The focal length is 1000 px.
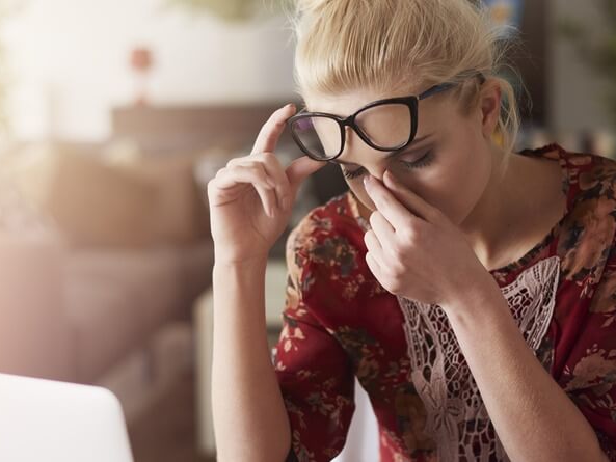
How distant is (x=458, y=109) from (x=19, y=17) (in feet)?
18.1

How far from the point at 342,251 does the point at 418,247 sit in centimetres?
25

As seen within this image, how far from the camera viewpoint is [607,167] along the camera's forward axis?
117cm

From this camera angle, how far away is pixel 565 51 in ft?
19.3

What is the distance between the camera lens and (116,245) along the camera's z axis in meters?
3.92

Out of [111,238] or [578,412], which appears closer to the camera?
[578,412]

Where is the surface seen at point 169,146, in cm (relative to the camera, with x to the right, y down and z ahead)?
(-64, -39, 463)

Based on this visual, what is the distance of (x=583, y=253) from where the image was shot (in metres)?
1.12

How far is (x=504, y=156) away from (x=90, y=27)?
5450 millimetres

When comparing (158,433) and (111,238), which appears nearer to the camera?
(158,433)

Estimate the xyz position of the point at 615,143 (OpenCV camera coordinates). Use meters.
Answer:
(1.33, -0.38, 4.31)

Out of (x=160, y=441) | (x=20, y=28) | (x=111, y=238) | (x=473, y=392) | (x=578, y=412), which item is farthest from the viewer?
(x=20, y=28)

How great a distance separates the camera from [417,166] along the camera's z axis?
3.28 ft

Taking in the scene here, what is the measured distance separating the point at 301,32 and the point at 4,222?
2105 mm

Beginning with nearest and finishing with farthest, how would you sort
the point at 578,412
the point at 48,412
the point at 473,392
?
the point at 48,412 < the point at 578,412 < the point at 473,392

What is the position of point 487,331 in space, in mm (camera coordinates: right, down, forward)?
(172, 96, 954)

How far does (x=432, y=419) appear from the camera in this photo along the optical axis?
1.21 meters

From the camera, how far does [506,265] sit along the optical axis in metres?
1.17

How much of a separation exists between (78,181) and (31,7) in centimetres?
275

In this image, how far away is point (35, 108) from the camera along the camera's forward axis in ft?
21.0

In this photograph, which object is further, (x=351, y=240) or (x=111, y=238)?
(x=111, y=238)

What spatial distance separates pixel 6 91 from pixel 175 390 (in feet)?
7.44

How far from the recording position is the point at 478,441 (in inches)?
46.7
